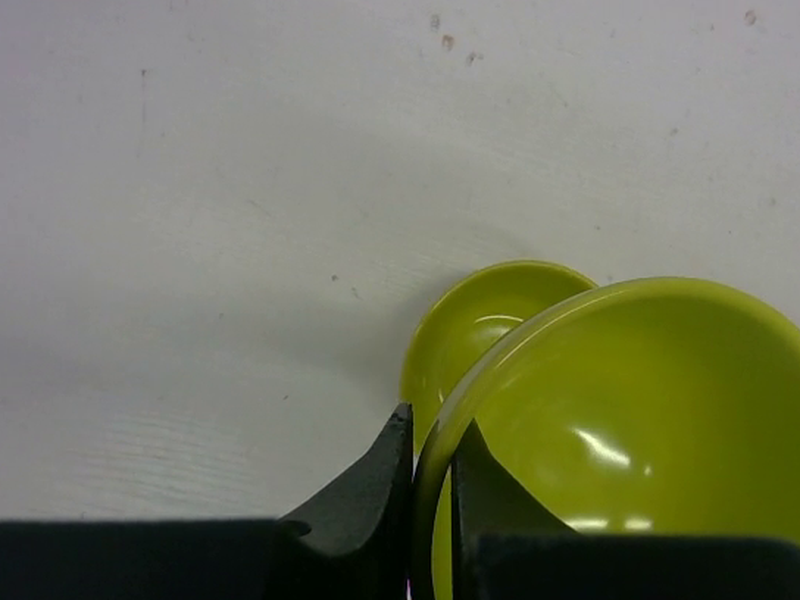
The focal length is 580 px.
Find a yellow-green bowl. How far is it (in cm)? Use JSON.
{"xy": [508, 293], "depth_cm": 26.6}
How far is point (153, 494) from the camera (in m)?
0.27
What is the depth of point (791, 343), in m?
0.13
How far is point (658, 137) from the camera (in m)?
0.32
